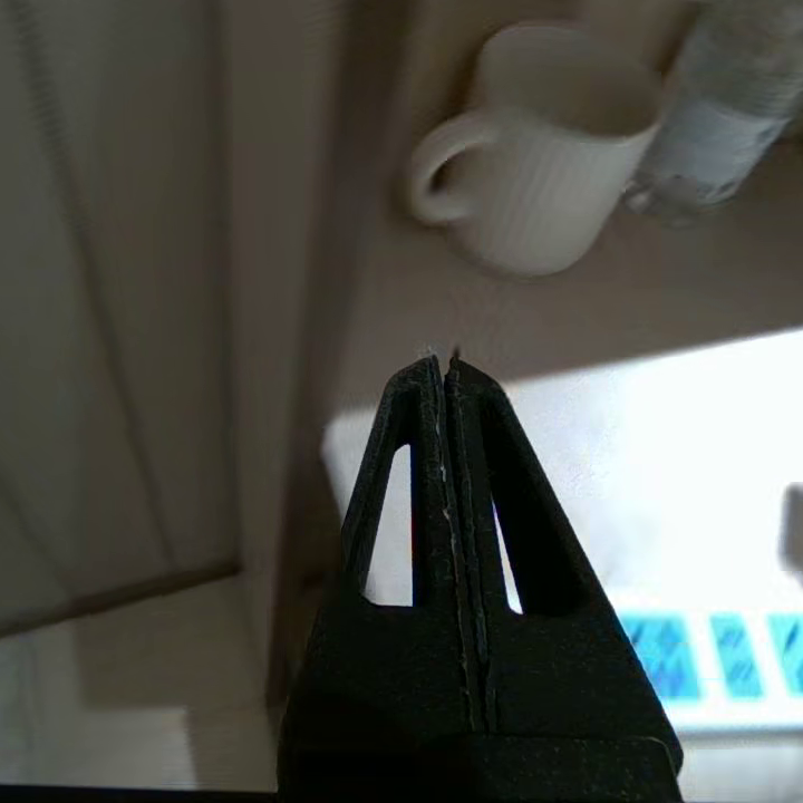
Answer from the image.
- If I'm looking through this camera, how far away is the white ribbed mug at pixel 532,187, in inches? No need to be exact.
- 14 inches from the camera.
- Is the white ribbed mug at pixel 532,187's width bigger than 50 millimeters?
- Yes
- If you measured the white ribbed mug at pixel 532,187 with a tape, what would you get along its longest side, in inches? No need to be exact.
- My estimate is 5 inches.
